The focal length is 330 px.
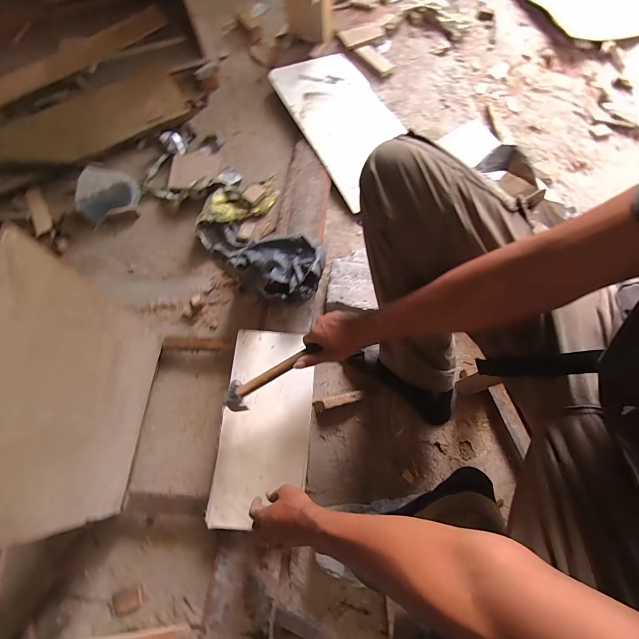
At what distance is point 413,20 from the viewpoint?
1.079m

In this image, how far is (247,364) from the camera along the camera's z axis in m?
0.681

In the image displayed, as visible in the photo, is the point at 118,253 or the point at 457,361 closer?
the point at 457,361

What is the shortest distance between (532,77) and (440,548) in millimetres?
1393

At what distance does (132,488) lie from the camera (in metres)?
0.647

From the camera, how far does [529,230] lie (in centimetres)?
40.8

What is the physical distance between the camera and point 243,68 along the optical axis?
1033 millimetres

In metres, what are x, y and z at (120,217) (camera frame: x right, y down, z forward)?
(-0.530, -0.270, 0.864)

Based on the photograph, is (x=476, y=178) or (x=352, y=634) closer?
(x=476, y=178)

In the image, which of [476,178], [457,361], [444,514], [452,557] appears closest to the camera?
[452,557]

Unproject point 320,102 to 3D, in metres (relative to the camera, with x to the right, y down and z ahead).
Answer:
(0.004, -0.636, 0.956)

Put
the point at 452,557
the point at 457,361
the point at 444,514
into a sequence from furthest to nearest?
the point at 457,361 → the point at 444,514 → the point at 452,557

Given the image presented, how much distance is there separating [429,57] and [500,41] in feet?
0.932

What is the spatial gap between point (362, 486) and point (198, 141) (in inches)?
39.48

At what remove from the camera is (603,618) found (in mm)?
189

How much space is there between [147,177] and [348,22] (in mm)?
840

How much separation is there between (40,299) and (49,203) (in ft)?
2.076

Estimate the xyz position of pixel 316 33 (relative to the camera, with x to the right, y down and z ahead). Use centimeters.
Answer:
(-1.0, -91.2, 103.8)

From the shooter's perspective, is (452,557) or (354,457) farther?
(354,457)

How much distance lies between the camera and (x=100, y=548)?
60.6cm

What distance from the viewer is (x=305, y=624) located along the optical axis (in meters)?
0.569

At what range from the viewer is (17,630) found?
562 mm

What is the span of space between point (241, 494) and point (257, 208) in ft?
2.189
